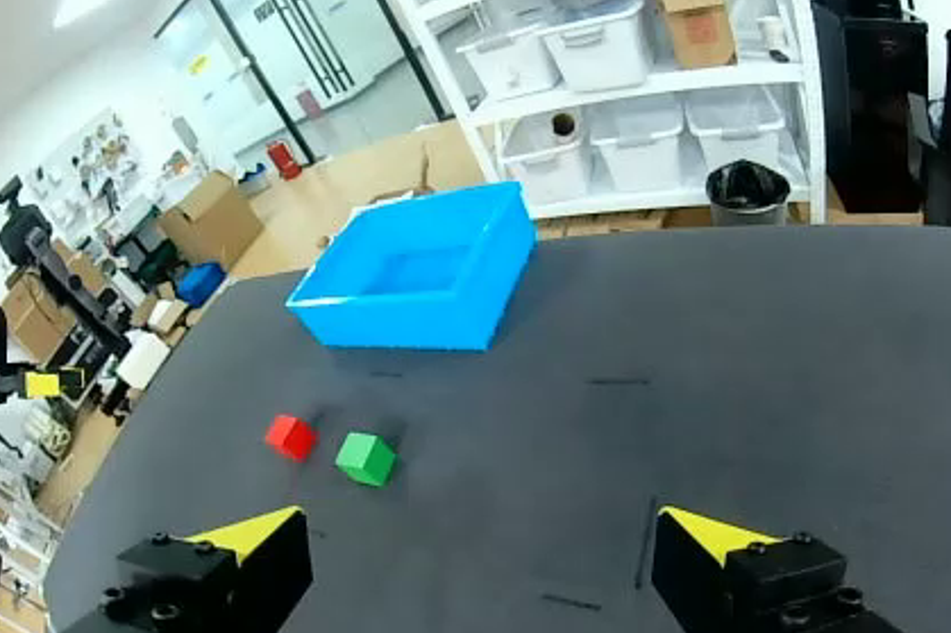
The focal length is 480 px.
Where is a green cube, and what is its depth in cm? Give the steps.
Location: (366, 457)
Opposite edges: (340, 445), (391, 471)
Span in pixels = √((391 - 340)² + (471 - 445)²) = 57 px
Actual span ≈ 4.5 cm
Depth = focal length × actual span / span in pixels = 480 × 4.5 / 57 = 37.9 cm
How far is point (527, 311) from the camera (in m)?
0.43
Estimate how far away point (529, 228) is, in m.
0.48
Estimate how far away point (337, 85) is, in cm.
337.1
